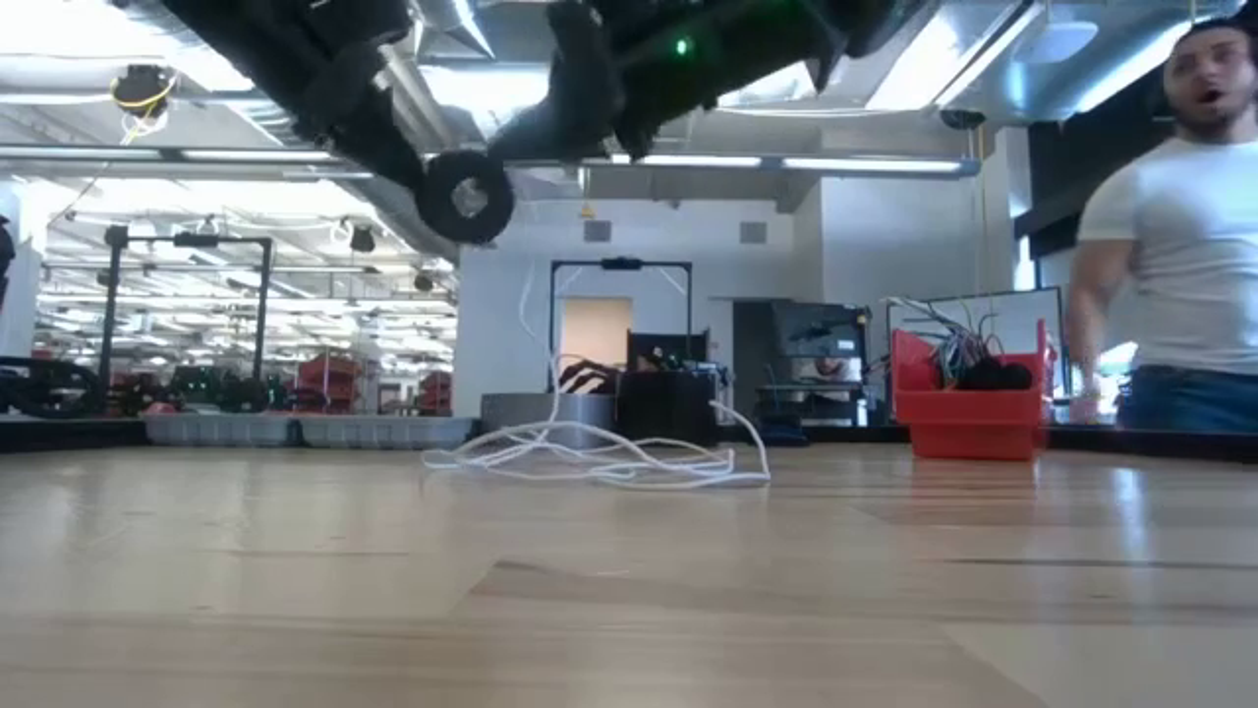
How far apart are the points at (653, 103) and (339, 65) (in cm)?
18.1
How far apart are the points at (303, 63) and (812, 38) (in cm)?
31.7
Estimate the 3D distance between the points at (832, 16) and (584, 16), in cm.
16.8
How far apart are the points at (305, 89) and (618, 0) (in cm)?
18.4
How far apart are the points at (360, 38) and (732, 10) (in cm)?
21.3
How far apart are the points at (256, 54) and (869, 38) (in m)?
0.382
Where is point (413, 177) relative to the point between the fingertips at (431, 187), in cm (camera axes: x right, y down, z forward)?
-0.9, -0.3, -1.5
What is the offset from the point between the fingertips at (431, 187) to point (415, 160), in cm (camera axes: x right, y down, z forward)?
-0.6, -1.5, -1.9
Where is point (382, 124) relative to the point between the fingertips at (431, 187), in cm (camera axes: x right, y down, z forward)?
-2.2, -3.4, -3.9
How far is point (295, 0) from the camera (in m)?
0.406
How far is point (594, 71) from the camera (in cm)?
31.3
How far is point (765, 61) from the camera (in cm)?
37.5
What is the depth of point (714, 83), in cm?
37.2
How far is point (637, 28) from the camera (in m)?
0.371
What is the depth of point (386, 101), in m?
0.439
